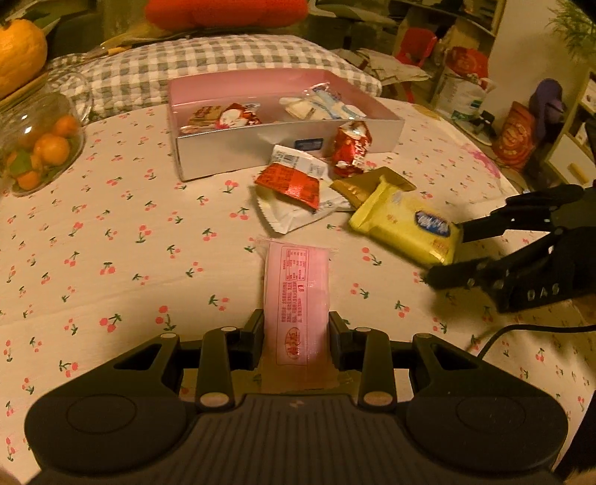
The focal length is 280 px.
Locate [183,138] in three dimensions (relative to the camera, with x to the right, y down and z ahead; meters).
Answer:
(-0.093, -0.095, 0.202)

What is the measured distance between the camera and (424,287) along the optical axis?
0.638 feet

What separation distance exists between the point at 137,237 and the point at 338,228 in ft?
0.534

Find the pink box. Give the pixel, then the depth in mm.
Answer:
(283,123), 232 mm

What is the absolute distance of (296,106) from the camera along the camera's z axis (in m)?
0.321

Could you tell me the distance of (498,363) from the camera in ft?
0.522

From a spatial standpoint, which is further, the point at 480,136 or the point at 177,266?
the point at 480,136

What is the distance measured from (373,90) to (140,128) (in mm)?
424

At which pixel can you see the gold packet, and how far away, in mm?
[369, 185], 233 mm

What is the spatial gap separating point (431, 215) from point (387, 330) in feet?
0.341

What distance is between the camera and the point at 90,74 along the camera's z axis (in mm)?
273

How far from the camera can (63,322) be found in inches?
5.63

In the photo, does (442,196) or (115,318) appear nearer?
(115,318)

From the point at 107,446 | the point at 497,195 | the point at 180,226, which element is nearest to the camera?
the point at 107,446

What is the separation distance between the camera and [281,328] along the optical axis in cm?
13.7

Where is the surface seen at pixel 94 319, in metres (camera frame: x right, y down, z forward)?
(-0.139, 0.045, 0.151)

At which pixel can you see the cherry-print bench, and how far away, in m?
(112, 239), 0.192 m

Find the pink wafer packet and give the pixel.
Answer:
(298, 299)

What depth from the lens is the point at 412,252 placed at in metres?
0.199

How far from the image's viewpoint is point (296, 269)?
0.157m

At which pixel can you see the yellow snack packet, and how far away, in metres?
[406,224], 0.201 metres

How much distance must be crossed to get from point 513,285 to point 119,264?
0.854 ft
